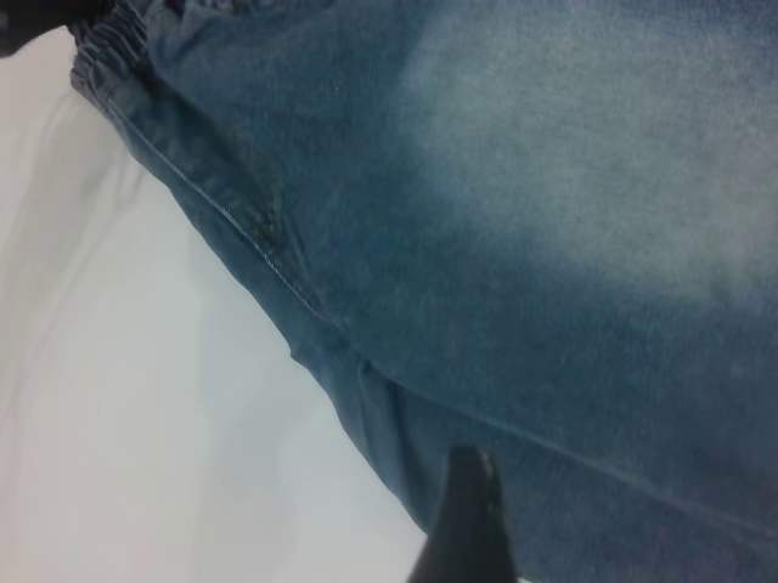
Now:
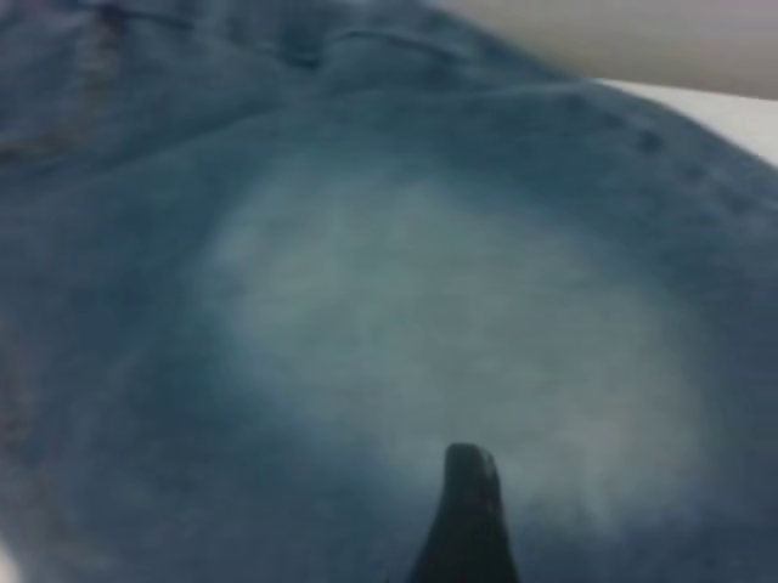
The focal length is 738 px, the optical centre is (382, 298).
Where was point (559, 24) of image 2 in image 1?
out of view
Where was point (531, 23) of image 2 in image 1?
out of view
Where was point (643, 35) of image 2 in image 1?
out of view
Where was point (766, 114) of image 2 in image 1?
out of view
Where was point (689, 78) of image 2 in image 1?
out of view
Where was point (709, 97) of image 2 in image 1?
out of view
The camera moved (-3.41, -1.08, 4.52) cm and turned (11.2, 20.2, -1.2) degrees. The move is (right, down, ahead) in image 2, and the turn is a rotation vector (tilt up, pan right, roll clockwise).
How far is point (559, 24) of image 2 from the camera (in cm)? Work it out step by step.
In image 1: out of view, so can't triangulate
Estimated depth ≈ 36.9 cm
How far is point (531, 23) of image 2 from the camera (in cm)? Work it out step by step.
In image 1: out of view, so can't triangulate
Estimated depth ≈ 37.1 cm
